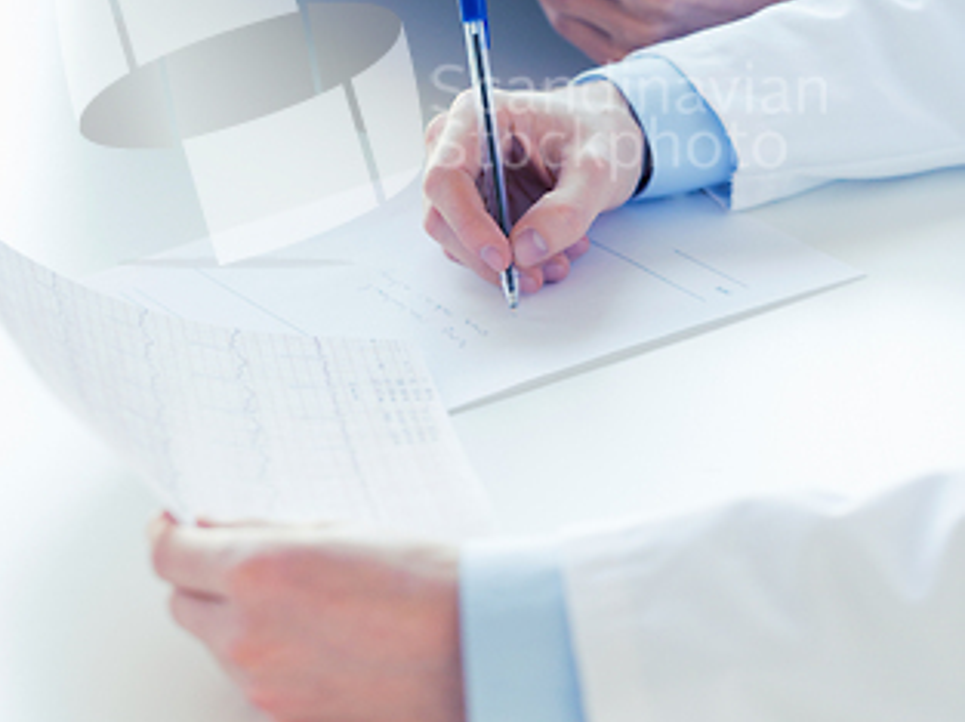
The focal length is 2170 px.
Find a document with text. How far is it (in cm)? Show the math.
Position in the image: (473, 313)
Edge pixels: (97, 282), (855, 276)
Size in pixels = √((855 − 97)² + (282 − 276)²) = 758 px
Physical size ≈ 28.4 cm
Depth = focal length × physical size / size in pixels = 2170 × 28.4 / 758 = 81.3 cm
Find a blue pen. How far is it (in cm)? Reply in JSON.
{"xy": [485, 94], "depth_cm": 80.4}
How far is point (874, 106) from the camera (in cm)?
86.0
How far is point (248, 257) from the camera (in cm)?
84.5
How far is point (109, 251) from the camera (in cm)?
85.5
